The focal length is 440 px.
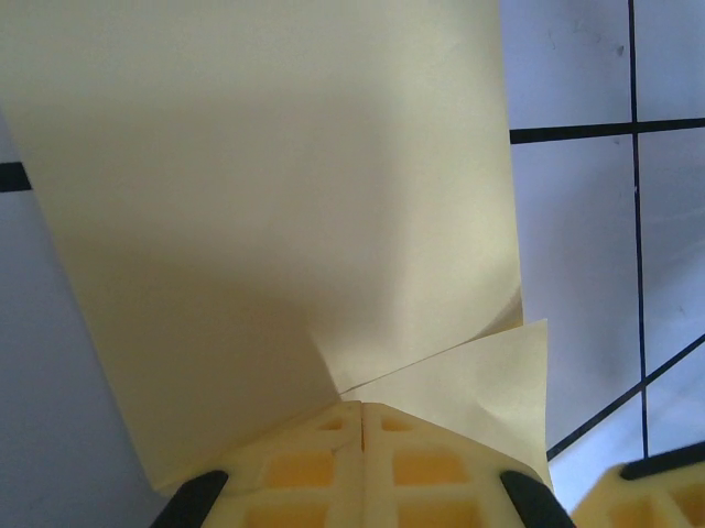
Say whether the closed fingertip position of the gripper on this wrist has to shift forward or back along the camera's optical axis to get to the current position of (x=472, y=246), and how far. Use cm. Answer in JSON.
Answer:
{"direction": "forward", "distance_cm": 1.9}

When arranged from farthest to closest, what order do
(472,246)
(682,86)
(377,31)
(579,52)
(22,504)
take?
1. (682,86)
2. (579,52)
3. (472,246)
4. (377,31)
5. (22,504)

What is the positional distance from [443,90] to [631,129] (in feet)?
0.313

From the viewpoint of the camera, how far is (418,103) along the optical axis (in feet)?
0.328

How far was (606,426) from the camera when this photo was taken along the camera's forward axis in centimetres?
15.9

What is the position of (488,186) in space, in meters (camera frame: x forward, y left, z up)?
(0.115, -0.037, 0.021)

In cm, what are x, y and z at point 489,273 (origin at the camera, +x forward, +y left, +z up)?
(11.7, -3.8, -0.2)

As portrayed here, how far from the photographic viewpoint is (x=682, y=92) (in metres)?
0.177

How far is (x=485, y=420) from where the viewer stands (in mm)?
119

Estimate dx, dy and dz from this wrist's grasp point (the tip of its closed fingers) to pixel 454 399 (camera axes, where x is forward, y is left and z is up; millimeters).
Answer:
(19, -25, 0)

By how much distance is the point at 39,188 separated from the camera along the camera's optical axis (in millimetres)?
62

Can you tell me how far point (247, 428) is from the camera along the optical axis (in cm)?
8.2

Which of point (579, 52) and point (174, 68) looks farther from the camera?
point (579, 52)

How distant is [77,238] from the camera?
0.214 feet

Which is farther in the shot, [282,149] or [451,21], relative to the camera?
[451,21]

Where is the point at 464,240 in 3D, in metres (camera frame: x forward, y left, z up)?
(0.111, -0.029, 0.007)

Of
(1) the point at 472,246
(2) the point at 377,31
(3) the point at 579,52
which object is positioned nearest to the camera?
(2) the point at 377,31

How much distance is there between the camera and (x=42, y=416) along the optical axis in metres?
0.064

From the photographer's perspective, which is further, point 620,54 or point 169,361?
point 620,54

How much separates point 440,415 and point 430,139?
6.8cm

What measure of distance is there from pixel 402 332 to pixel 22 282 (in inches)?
2.86

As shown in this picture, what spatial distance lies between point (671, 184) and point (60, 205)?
0.687 ft

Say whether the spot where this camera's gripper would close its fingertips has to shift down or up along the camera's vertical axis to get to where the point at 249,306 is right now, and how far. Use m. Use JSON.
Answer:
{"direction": "up", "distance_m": 0.027}

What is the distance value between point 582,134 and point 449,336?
0.270 feet

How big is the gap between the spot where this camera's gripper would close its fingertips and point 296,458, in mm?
24

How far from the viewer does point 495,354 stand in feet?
0.395
